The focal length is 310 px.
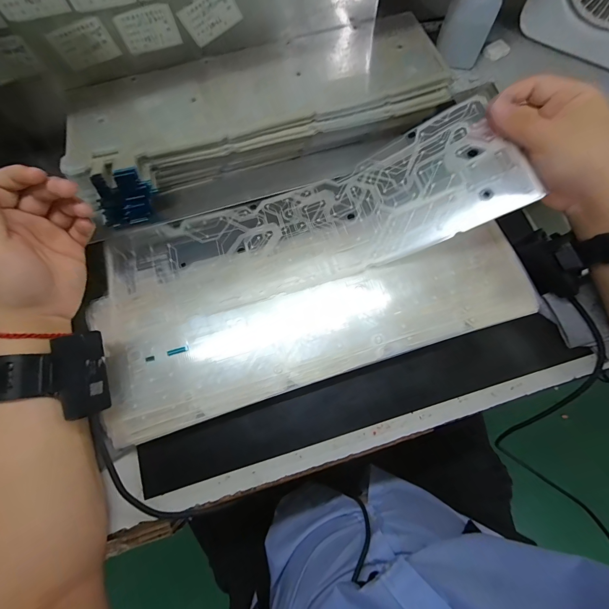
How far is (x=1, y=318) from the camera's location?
249mm

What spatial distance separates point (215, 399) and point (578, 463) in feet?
1.772

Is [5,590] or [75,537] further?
[75,537]

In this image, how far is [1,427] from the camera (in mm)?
241

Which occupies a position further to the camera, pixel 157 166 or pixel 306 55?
pixel 306 55

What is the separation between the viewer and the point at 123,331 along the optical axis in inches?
12.09

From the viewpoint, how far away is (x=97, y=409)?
0.876ft

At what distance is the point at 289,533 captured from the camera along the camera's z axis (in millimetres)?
443

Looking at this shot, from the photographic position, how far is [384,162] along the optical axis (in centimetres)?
32.9

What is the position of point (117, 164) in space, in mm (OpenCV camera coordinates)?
(-196, -147, 322)

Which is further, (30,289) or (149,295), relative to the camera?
(149,295)

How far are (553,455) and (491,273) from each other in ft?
1.221

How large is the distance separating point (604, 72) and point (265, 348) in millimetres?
600

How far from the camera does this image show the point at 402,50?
36.5 centimetres

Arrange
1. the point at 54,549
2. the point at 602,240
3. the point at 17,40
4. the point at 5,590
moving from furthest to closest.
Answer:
the point at 17,40 → the point at 602,240 → the point at 54,549 → the point at 5,590

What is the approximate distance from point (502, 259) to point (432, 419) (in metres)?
0.181

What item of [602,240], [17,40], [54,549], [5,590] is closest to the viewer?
[5,590]

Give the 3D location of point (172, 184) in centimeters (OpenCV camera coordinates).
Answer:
(-15.9, -14.5, 37.0)

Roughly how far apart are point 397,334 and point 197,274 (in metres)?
0.217

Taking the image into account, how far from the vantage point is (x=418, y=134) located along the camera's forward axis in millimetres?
318

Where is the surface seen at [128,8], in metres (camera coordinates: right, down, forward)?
(-0.179, -0.302, 0.313)

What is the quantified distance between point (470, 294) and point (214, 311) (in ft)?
0.857

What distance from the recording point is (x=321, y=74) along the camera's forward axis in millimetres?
413
